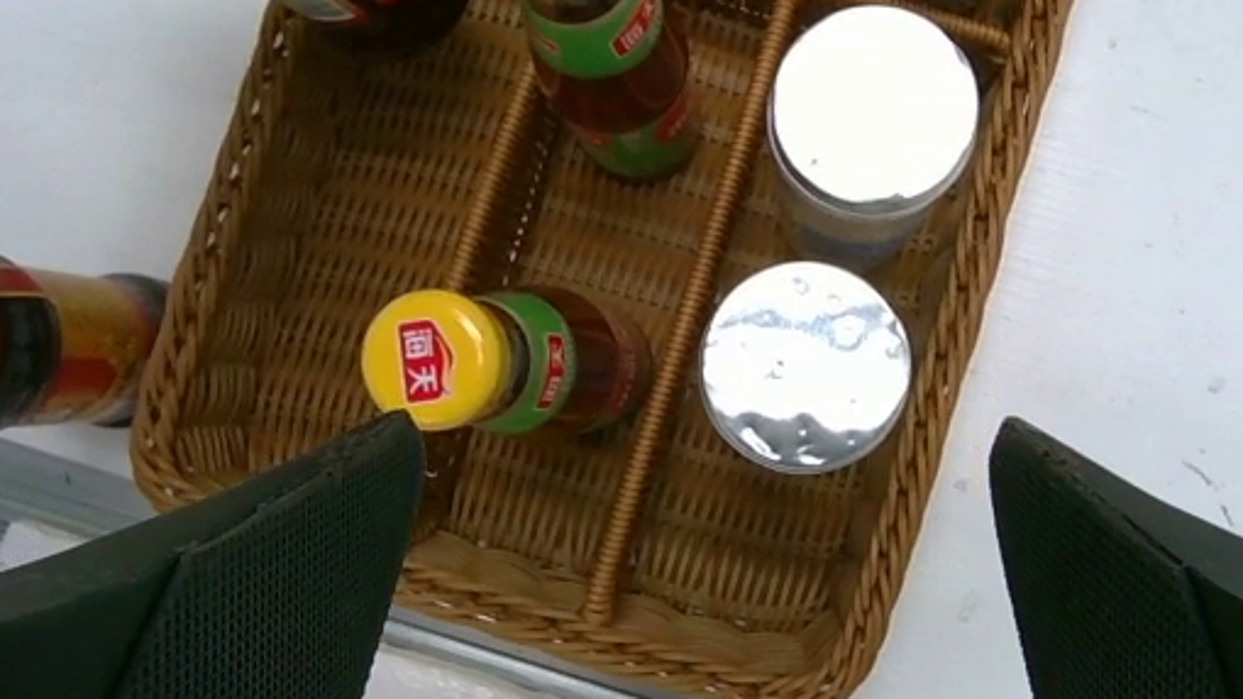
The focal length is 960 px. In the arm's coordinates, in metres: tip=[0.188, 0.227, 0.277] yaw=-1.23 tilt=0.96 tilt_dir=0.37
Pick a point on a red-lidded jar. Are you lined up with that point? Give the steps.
Red-lidded jar: pixel (54, 345)
Spot straight below the gripper: (734, 424)
Gap right in the picture ≈ -0.235 m
Gap up in the picture ≈ 0.023 m
Picture right, in the arm's axes = (cos(yaw), sin(yaw)) = (cos(-1.23), sin(-1.23)) = (0.334, -0.942)
Picture up, in the arm's axes = (-sin(yaw), cos(yaw)) = (0.942, 0.334)
Move = gap right × picture right + gap up × picture up = -0.235 × (0.334, -0.942) + 0.023 × (0.942, 0.334) = (-0.057, 0.229) m
Target = tip + move = (0.188, 0.227) + (-0.057, 0.229) = (0.131, 0.456) m
Distance to move = √((-0.057)² + 0.229²) = 0.236 m
Lined up (within 0.02 m)? 0.236 ≥ 0.02, so no
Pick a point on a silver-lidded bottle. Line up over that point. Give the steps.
Silver-lidded bottle: pixel (804, 362)
Spot straight below the gripper: (734, 424)
Gap right in the picture ≈ 0.019 m
Gap up in the picture ≈ 0.017 m
Picture right, in the arm's axes = (cos(yaw), sin(yaw)) = (cos(-1.23), sin(-1.23)) = (0.334, -0.942)
Picture up, in the arm's axes = (-sin(yaw), cos(yaw)) = (0.942, 0.334)
Move = gap right × picture right + gap up × picture up = 0.019 × (0.334, -0.942) + 0.017 × (0.942, 0.334) = (0.022, -0.012) m
Target = tip + move = (0.188, 0.227) + (0.022, -0.012) = (0.210, 0.215) m
Distance to move = √(0.022² + (-0.012)²) = 0.025 m
Lined up before the move (within 0.02 m)? 0.025 ≥ 0.02, so no
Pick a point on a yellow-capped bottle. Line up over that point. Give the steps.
Yellow-capped bottle: pixel (609, 52)
Spot straight below the gripper: (734, 424)
Gap right in the picture ≈ -0.038 m
Gap up in the picture ≈ 0.107 m
Picture right, in the arm's axes = (cos(yaw), sin(yaw)) = (cos(-1.23), sin(-1.23)) = (0.334, -0.942)
Picture up, in the arm's axes = (-sin(yaw), cos(yaw)) = (0.942, 0.334)
Move = gap right × picture right + gap up × picture up = -0.038 × (0.334, -0.942) + 0.107 × (0.942, 0.334) = (0.088, 0.072) m
Target = tip + move = (0.188, 0.227) + (0.088, 0.072) = (0.276, 0.299) m
Distance to move = √(0.088² + 0.072²) = 0.114 m
Lined up before the move (within 0.02 m)? 0.114 ≥ 0.02, so no
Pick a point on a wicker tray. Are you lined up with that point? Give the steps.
Wicker tray: pixel (663, 563)
Spot straight below the gripper: (734, 424)
Gap right in the picture ≈ -0.037 m
Gap up in the picture ≈ -0.062 m
Picture right, in the arm's axes = (cos(yaw), sin(yaw)) = (cos(-1.23), sin(-1.23)) = (0.334, -0.942)
Picture up, in the arm's axes = (-sin(yaw), cos(yaw)) = (0.942, 0.334)
Move = gap right × picture right + gap up × picture up = -0.037 × (0.334, -0.942) + (-0.062) × (0.942, 0.334) = (-0.071, 0.014) m
Target = tip + move = (0.188, 0.227) + (-0.071, 0.014) = (0.117, 0.241) m
Distance to move = √((-0.071)² + 0.014²) = 0.072 m
Lined up (within 0.02 m)? 0.072 ≥ 0.02, so no
